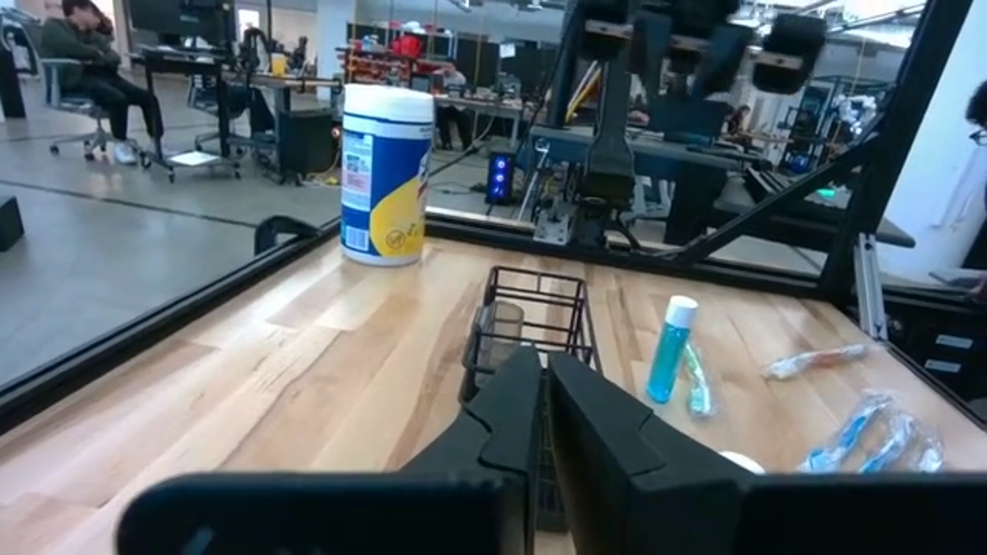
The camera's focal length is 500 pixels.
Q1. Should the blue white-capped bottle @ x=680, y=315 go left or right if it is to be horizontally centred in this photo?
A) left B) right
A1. A

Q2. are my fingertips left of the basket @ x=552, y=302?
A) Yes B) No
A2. A

